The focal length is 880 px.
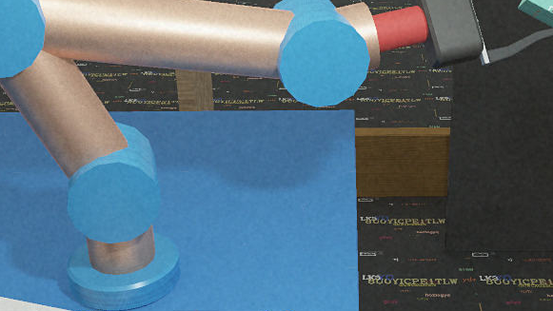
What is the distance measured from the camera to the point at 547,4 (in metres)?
1.050

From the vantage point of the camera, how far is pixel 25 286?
1.127 metres

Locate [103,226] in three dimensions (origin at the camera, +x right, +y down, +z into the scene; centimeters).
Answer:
(-20.0, 8.2, 102.8)

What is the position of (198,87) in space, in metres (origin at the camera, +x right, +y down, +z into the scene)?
(-0.254, -0.220, 2.875)

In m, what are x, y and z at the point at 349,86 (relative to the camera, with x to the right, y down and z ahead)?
(0.085, -0.080, 1.016)

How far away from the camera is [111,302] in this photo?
106.3 cm

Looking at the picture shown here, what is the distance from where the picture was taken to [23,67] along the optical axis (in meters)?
0.929

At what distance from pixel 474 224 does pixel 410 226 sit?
0.239 m

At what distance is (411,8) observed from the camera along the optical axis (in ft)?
3.437

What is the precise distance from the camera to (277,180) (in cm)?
135.8

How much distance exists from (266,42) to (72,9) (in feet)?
0.701

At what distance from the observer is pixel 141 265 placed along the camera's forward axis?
1.087 metres

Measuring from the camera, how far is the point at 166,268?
3.568ft

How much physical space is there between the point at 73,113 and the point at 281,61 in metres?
0.238

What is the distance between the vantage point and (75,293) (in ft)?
3.561
